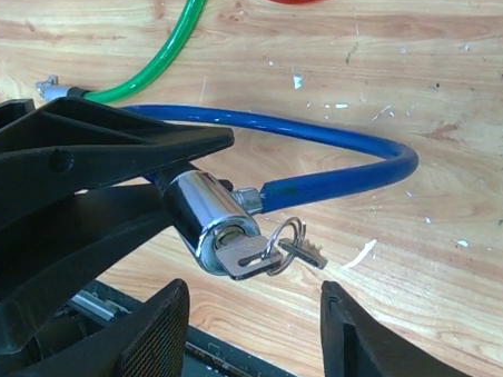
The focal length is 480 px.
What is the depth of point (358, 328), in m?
0.102
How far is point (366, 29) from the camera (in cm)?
32.3
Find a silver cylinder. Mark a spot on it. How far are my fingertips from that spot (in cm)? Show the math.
Where the fingertips would meet: at (255, 295), depth ≈ 14.9 cm
Silver cylinder: at (211, 220), depth ≈ 16.0 cm
Ahead = object depth - fingertip depth = 16.0 - 14.9 = 1.1 cm
Right of the fingertips ≈ -1.5 cm
Down from the fingertips ≈ -2.3 cm
Straight-line distance = √(ahead² + right² + down²) = √(1.1² + (-1.5)² + (-2.3)²) = 3.0 cm
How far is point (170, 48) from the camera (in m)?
0.413
